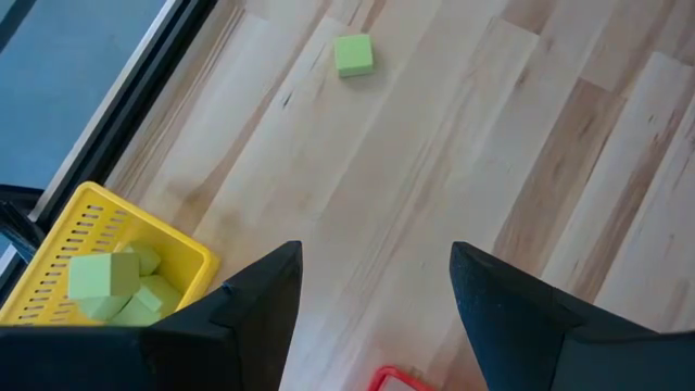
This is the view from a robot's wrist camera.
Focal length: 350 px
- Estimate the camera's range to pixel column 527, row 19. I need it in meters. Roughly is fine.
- around 0.31 meters
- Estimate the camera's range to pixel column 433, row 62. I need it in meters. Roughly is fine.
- around 0.31 meters
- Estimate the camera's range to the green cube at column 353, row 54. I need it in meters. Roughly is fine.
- around 0.30 meters
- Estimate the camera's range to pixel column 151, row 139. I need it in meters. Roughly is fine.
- around 0.31 meters
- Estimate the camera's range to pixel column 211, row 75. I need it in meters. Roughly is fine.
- around 0.32 meters
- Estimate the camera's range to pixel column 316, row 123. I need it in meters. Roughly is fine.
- around 0.31 meters
